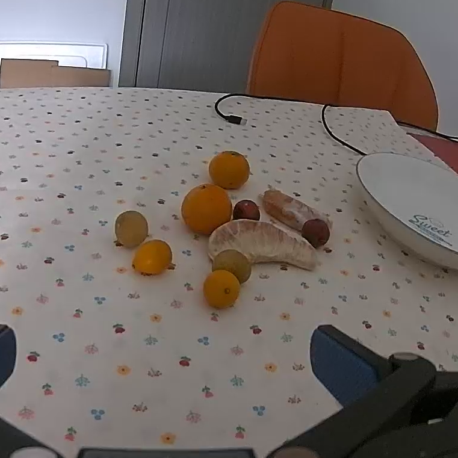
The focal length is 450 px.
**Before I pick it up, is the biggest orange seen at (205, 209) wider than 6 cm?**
nope

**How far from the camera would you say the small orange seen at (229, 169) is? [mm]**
424 mm

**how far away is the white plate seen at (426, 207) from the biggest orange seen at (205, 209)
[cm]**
28.5 cm

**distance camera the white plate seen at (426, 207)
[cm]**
45.3 cm

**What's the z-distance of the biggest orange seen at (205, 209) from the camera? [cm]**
35.5 cm

